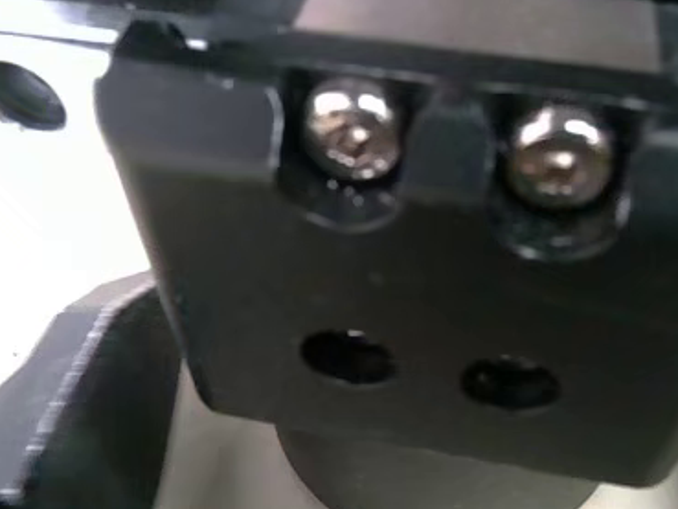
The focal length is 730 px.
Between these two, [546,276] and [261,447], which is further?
[261,447]

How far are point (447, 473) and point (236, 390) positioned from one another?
2.7cm

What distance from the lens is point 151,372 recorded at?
0.082 metres

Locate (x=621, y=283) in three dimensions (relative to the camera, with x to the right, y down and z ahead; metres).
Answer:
(0.020, 0.002, 0.050)

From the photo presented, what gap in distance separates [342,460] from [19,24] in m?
0.055

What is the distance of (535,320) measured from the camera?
0.053m

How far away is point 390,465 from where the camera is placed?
3.16 inches

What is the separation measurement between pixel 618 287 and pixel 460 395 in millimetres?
16

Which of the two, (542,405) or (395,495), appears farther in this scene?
(395,495)

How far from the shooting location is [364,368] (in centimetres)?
6.2

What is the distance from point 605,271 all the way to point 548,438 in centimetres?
1.8

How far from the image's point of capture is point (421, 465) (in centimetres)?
7.9

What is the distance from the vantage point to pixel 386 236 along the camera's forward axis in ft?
0.167

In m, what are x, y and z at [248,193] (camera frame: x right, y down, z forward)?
(-0.006, -0.004, 0.051)

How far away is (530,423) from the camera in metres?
0.060

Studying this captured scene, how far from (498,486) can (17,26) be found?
0.067 meters

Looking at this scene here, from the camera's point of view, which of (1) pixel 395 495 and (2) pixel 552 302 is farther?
(1) pixel 395 495

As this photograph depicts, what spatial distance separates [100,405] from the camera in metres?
0.070

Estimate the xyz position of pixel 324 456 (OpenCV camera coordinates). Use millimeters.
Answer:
(-2, 24, 86)

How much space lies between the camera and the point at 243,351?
0.062 metres
